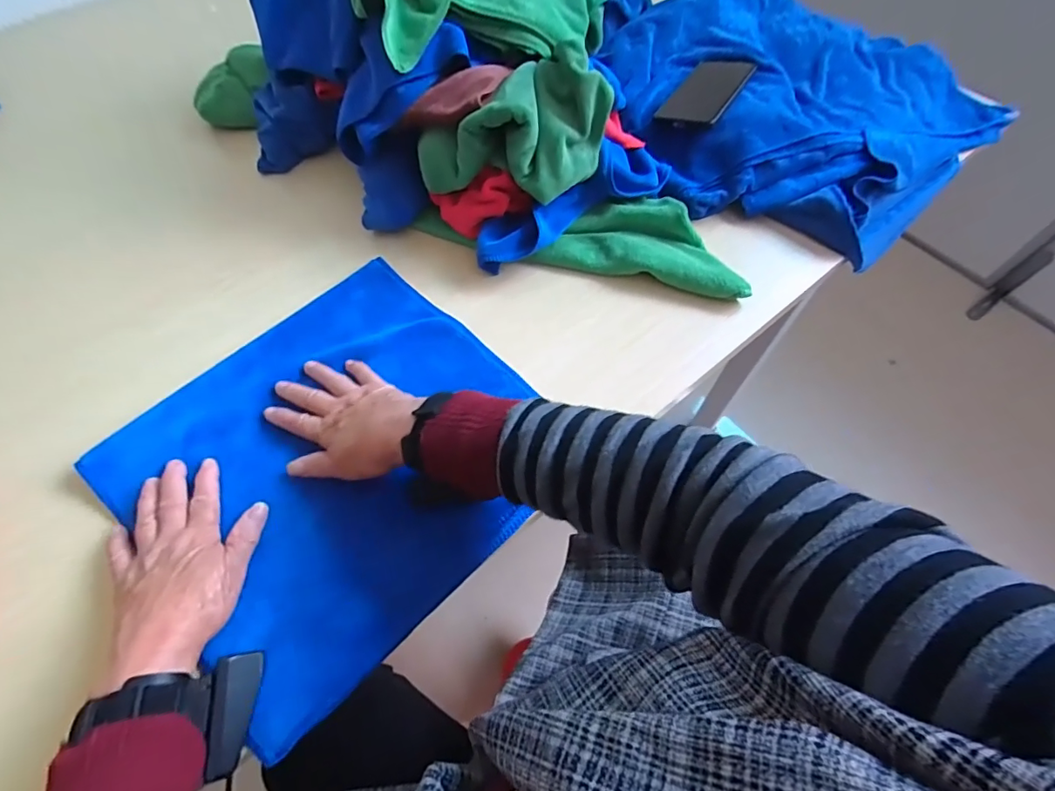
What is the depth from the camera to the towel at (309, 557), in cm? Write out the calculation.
Opposite edges: (123, 523), (441, 308)
True size across the line of sight ≈ 34.3 cm
Size in pixels = √((441 − 123)² + (523 − 308)²) = 384 px
Focal length ≈ 490 px
Distance from the camera = focal length × true size / size in pixels = 490 × 34.3 / 384 = 43.8 cm
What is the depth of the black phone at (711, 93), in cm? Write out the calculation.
Opposite edges: (654, 118), (756, 65)
True size across the line of sight ≈ 14.5 cm
Size in pixels = √((756 − 654)² + (118 − 65)²) = 115 px
Distance from the camera = focal length × true size / size in pixels = 490 × 14.5 / 115 = 61.8 cm
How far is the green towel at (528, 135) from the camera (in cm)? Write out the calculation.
Opposite edges: (431, 193), (602, 75)
True size across the line of sight ≈ 20.9 cm
Size in pixels = √((602 − 431)² + (193 − 75)²) = 208 px
Distance from the camera = focal length × true size / size in pixels = 490 × 20.9 / 208 = 49.2 cm
